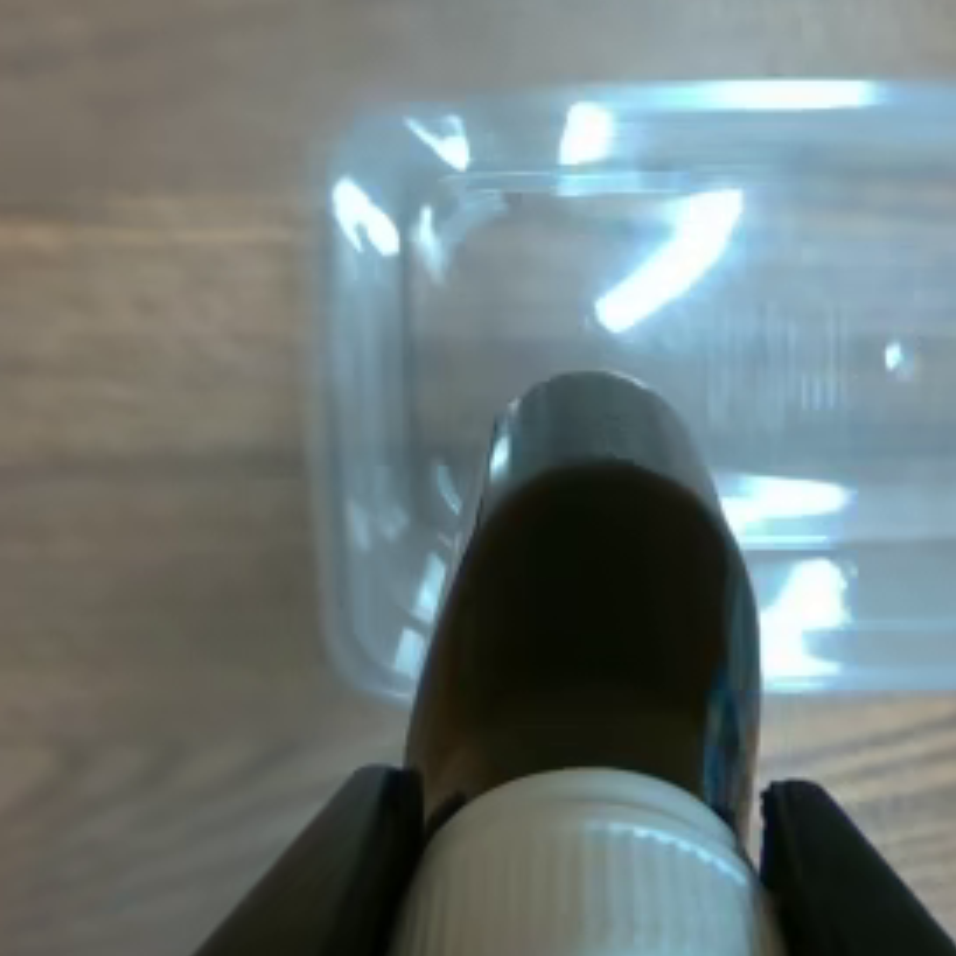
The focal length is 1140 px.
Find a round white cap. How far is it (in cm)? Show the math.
Position in the image: (590, 936)
Edges: (400, 912), (768, 912)
Span in pixels = 768 − 400 = 368 px
Physical span ≈ 2.5 cm
Distance from the camera = focal length × physical span / span in pixels = 1140 × 2.5 / 368 = 7.7 cm
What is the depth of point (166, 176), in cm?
32.7
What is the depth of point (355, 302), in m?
0.335
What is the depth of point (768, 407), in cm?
34.8
